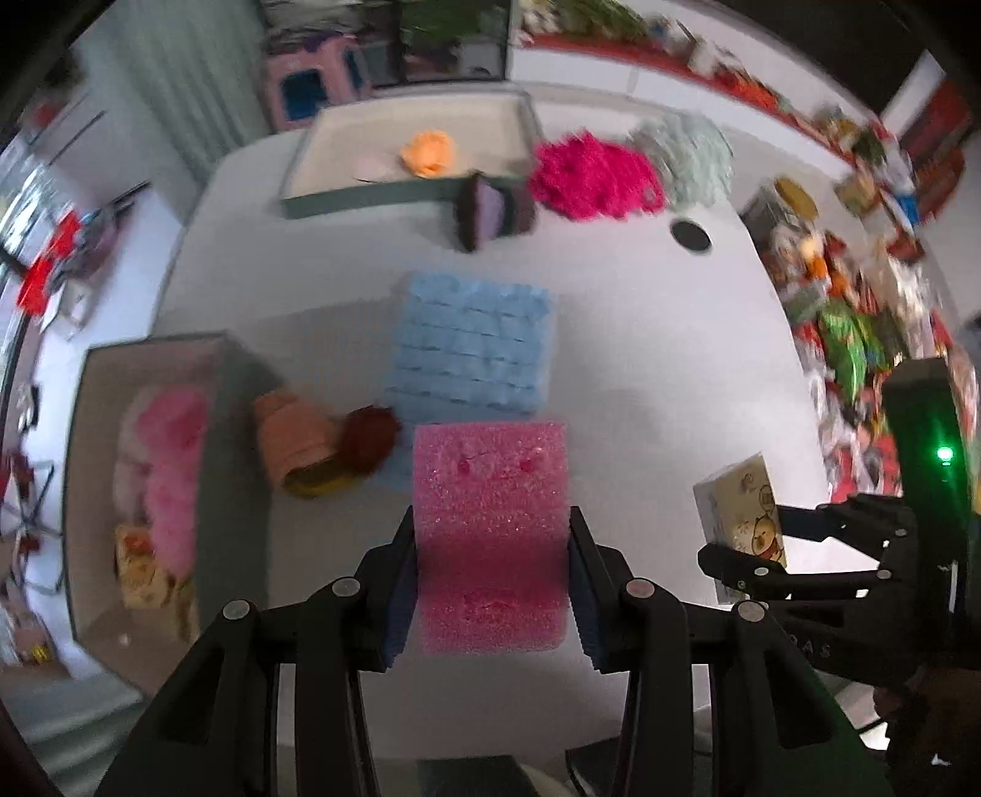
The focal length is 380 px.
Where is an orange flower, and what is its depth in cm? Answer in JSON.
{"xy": [430, 154], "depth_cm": 31.7}
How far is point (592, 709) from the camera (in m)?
0.236
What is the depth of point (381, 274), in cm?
31.7
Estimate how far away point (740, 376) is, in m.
0.316
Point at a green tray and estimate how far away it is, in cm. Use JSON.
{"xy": [368, 200], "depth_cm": 32.4}
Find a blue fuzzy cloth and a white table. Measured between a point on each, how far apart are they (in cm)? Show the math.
Blue fuzzy cloth: at (473, 344), depth ~ 29.9 cm
White table: at (644, 344), depth ~ 31.5 cm
Difference in the image plane ~ 15.2 cm
Depth difference = 31.5 - 29.9 = 1.6 cm
Distance = sqrt(difference in the image plane**2 + depth difference**2) = sqrt(15.2**2 + 1.6**2) = 15.3 cm
